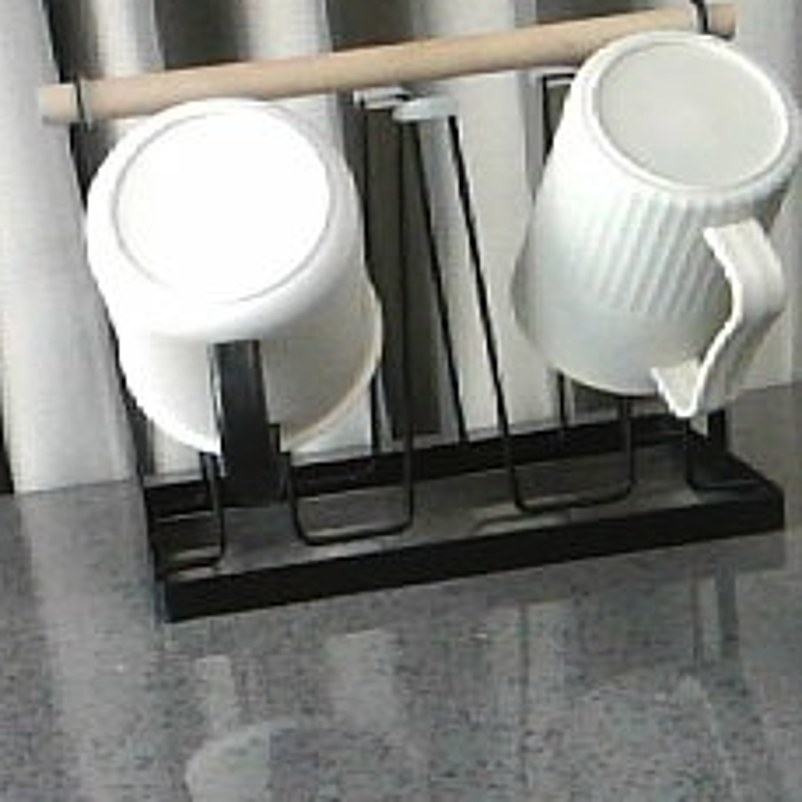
**Would the cup @ column 649, row 281 go between two walls 5 centimetres apart?
[A] Yes
[B] No**
B

**Measure the cup @ column 649, row 281 for me, longest side.
[A] 5.1 centimetres
[B] 7.8 centimetres
[C] 17.9 centimetres
[D] 11.8 centimetres**
D

